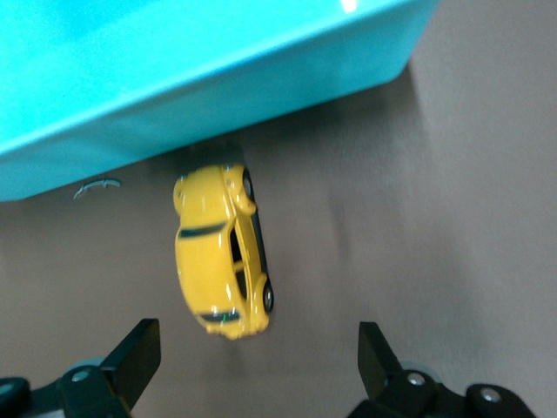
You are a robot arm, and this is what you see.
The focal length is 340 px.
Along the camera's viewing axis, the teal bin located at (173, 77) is 11.7 cm out.
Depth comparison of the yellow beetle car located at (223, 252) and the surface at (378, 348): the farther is the yellow beetle car located at (223, 252).
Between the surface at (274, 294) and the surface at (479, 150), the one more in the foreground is the surface at (479, 150).
